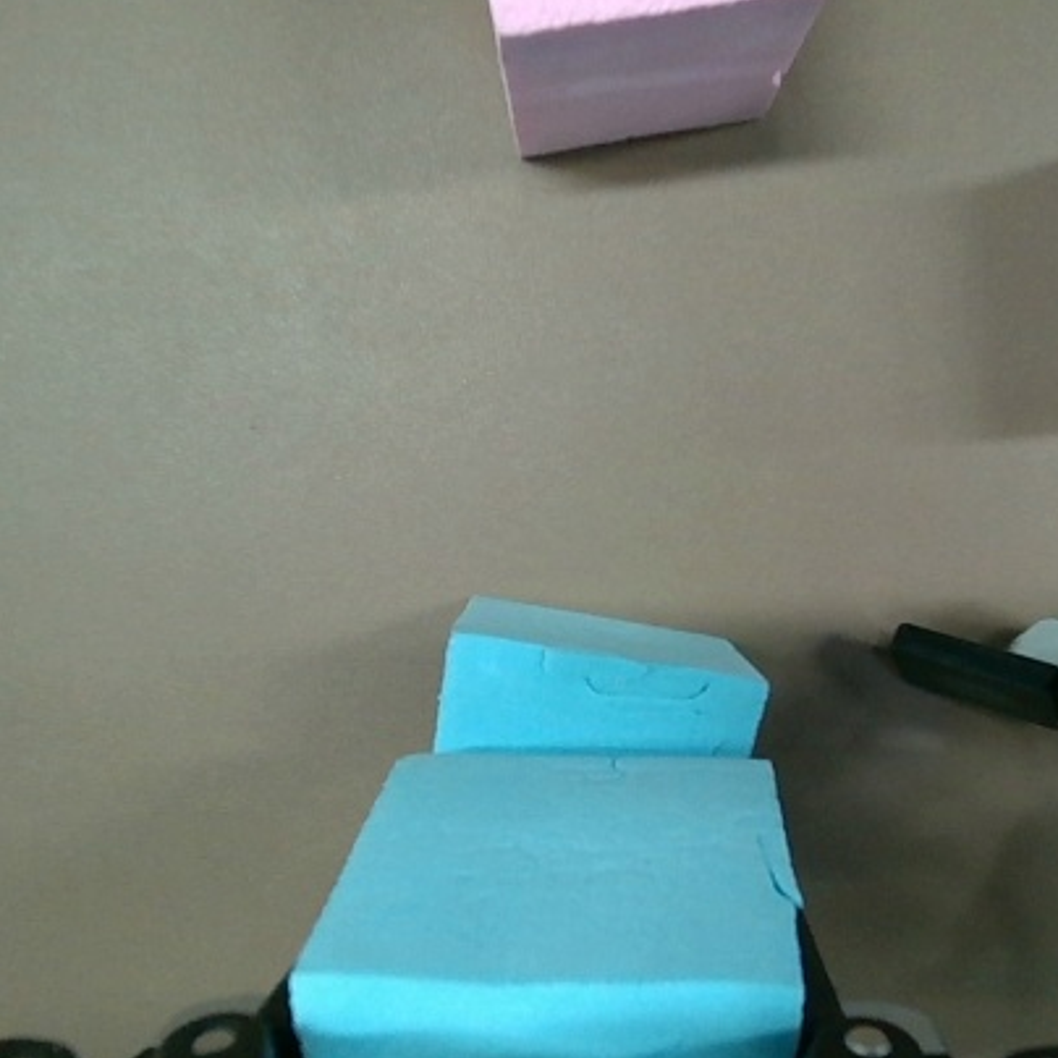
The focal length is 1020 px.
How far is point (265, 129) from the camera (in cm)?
23.2
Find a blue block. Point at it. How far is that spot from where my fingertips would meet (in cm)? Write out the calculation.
Where the fingertips would meet: at (570, 945), depth ≈ 16.4 cm
Blue block: at (548, 980), depth ≈ 11.3 cm
Forward = object depth − fingertip depth = 11.3 − 16.4 = -5.1 cm
Right of the fingertips ≈ 0.1 cm
Down from the fingertips ≈ -1.6 cm
Straight-line distance = √(forward² + right² + down²) = √((-5.1)² + 0.1² + (-1.6)²) = 5.3 cm
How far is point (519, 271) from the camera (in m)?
0.24
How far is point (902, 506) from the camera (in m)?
0.25
